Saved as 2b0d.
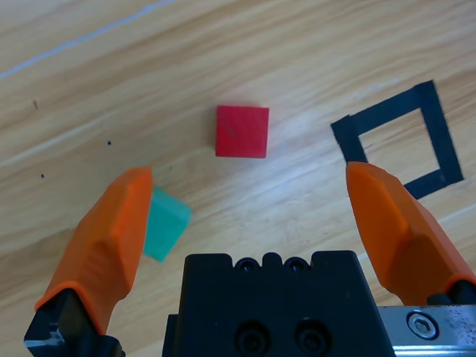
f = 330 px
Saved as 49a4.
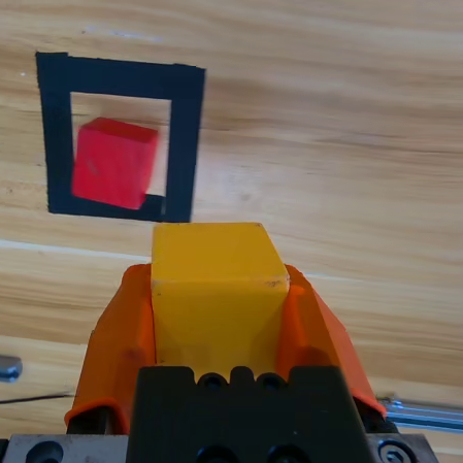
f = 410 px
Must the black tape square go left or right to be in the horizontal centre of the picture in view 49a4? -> right
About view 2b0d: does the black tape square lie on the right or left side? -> right
